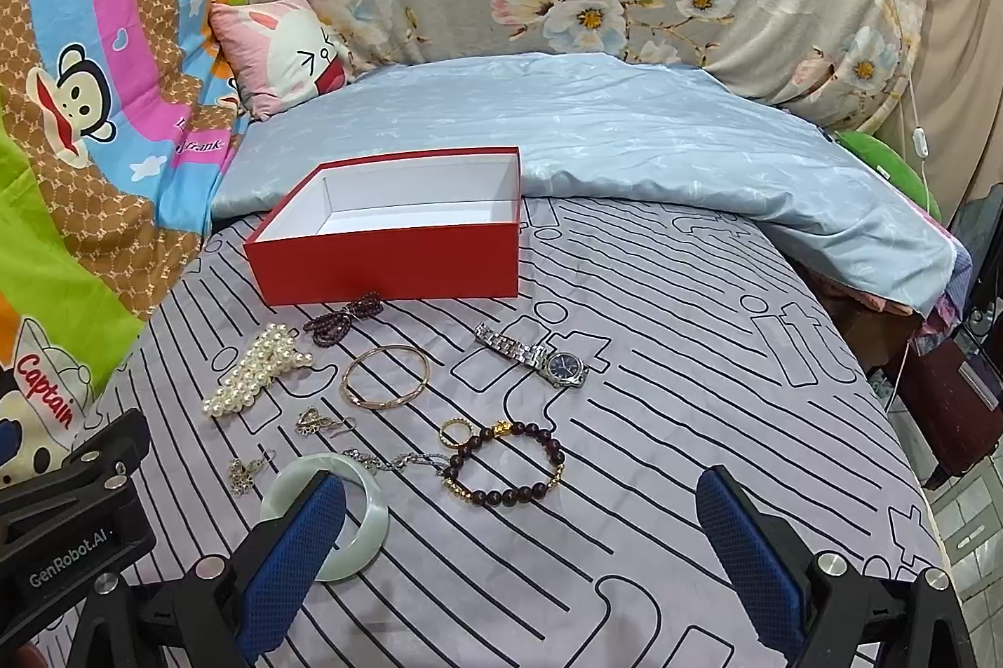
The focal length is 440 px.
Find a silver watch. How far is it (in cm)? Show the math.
Location: (560, 368)
Edge pixels: (475, 336), (585, 378)
Apparent size = √((585 − 475)² + (378 − 336)²) = 118 px
True size ≈ 8.2 cm
Distance = focal length × true size / apparent size = 440 × 8.2 / 118 = 30.6 cm
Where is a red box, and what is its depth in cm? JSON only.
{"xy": [365, 235], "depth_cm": 29.6}
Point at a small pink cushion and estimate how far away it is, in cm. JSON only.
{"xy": [287, 58], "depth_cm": 73.0}
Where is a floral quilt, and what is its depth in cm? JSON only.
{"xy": [770, 26], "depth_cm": 75.6}
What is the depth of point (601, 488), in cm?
22.5
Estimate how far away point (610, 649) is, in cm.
16.3
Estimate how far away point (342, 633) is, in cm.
16.6
